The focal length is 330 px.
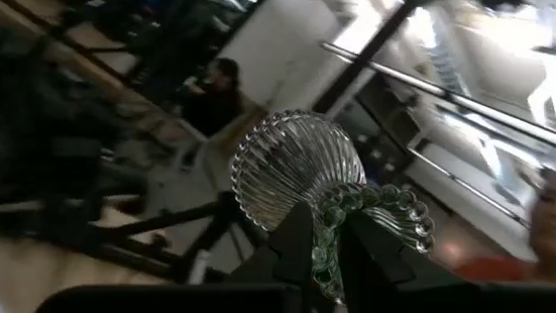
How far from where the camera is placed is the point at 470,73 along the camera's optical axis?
333.4 cm

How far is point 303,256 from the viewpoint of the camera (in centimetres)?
6.8

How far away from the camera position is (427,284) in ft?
0.18

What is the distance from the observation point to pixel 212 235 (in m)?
0.84

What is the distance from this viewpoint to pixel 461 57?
3277 mm

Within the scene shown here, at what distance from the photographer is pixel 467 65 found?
10.858 ft

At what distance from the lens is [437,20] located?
10.369 ft

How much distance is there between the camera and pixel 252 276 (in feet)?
0.20

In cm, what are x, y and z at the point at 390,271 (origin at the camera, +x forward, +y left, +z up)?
(6.1, -2.2, -2.2)

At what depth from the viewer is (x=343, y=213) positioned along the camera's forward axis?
9.5 cm

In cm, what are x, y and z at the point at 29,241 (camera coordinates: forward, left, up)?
(66.8, 49.2, -17.0)

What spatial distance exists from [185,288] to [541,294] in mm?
39

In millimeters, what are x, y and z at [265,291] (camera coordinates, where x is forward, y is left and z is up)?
(35, 1, -15)
